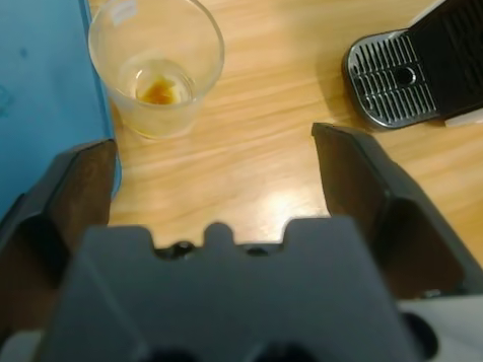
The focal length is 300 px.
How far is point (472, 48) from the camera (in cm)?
22.3
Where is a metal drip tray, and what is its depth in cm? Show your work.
Location: (391, 79)
Edge pixels: (371, 36), (402, 126)
Span in the image = √((402 − 371)² + (126 − 36)²) = 95 px
Real span ≈ 8.2 cm
Distance = focal length × real span ÷ span in the image = 300 × 8.2 ÷ 95 = 25.9 cm
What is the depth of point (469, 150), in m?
0.290
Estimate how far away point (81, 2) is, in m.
0.244
